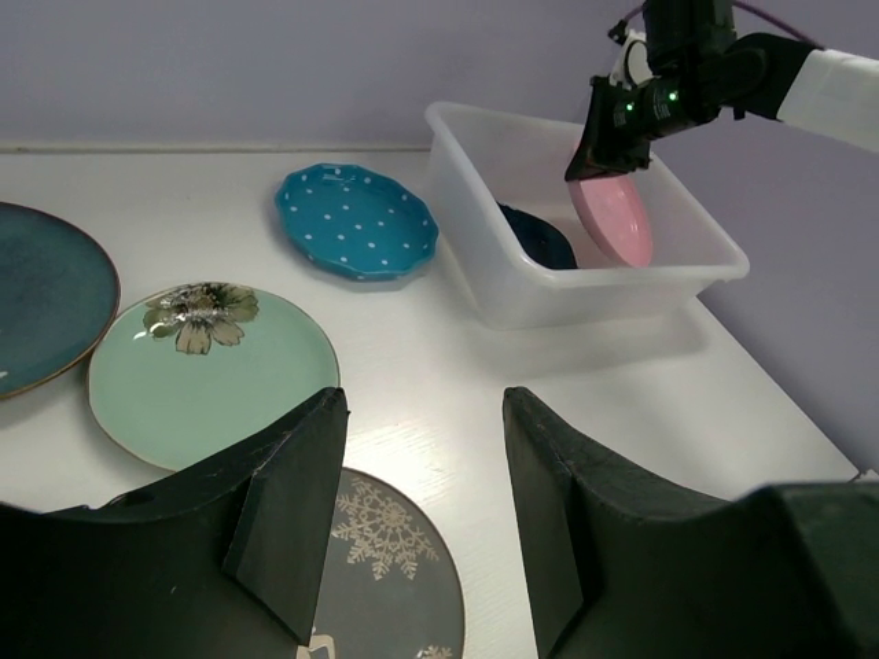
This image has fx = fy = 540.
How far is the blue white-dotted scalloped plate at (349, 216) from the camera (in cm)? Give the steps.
Real size ≈ 19.7 cm
Opposite edges: (278, 193), (434, 253)
Apparent size = √((434 - 278)² + (253 - 193)²) = 167 px
Depth = focal length × real size / apparent size = 540 × 19.7 / 167 = 63.7 cm
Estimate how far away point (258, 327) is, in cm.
51.4
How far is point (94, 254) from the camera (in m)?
0.477
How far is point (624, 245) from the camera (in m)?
0.694
